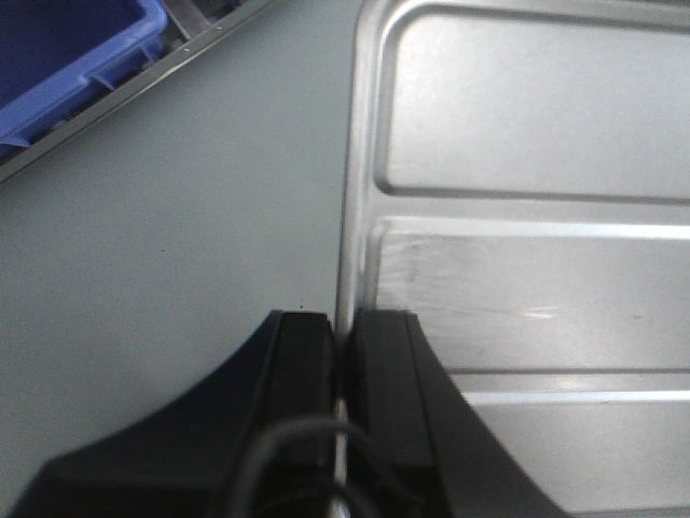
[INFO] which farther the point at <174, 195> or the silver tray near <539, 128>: point at <174, 195>
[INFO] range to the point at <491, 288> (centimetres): 12.9
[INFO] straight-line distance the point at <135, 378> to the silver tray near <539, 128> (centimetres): 92.3
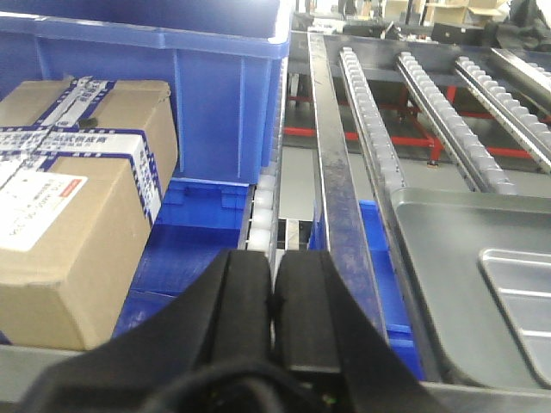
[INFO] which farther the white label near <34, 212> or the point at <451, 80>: point at <451, 80>
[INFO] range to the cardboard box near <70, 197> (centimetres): 27.7
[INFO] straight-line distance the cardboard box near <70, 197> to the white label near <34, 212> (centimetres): 2.6
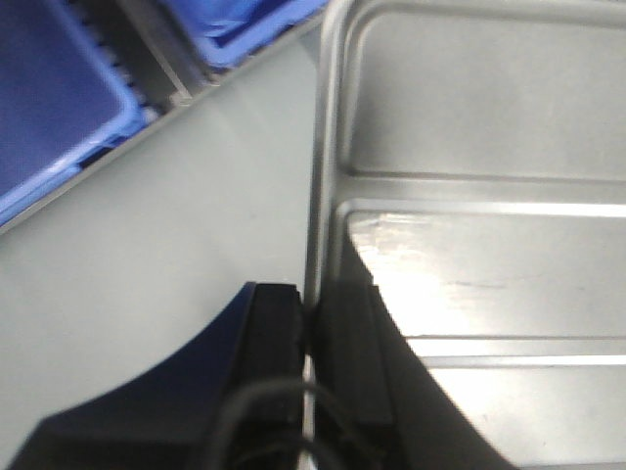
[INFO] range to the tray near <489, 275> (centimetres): 14.8
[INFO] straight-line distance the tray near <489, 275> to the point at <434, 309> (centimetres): 1.9
